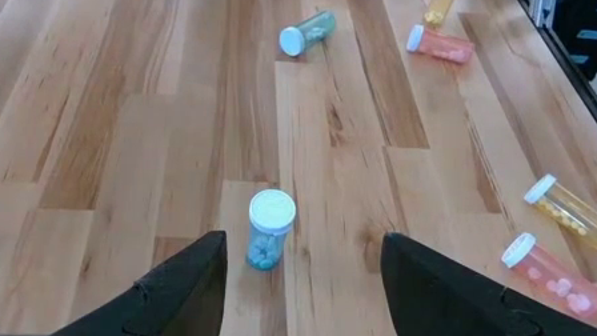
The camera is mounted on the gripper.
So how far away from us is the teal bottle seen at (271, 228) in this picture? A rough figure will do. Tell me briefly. 236 millimeters or so.
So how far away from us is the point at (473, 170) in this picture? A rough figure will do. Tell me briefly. 368 millimeters or so.
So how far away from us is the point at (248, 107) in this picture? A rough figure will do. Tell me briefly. 370 millimeters or so.
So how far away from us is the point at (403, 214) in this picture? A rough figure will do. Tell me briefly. 328 millimeters or so.
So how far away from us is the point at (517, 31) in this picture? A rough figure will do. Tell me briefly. 512 millimeters or so.
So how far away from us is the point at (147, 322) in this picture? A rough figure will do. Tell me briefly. 60 millimeters or so.
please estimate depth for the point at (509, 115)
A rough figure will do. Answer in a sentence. The depth is 418 millimeters.
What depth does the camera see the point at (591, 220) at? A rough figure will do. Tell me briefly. 350 millimeters, roughly.
